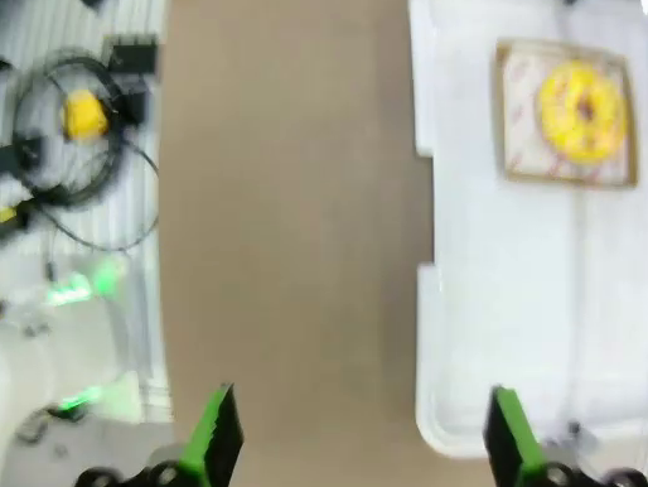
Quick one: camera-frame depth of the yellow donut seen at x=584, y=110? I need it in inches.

Looking through the camera, the yellow donut seen at x=584, y=110 is about 14.4 inches away.

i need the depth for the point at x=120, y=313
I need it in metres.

The point at x=120, y=313 lies at roughly 0.610 metres from the camera.

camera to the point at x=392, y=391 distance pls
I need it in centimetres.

Seen from the camera, the point at x=392, y=391 lies at a depth of 43.4 centimetres.

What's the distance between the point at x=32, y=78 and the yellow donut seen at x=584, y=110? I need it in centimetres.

The point at x=32, y=78 and the yellow donut seen at x=584, y=110 sit about 73.1 centimetres from each other.

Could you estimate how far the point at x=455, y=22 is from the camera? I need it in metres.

The camera is separated from the point at x=455, y=22 by 0.398 metres.

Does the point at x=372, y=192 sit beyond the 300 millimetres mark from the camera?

Yes

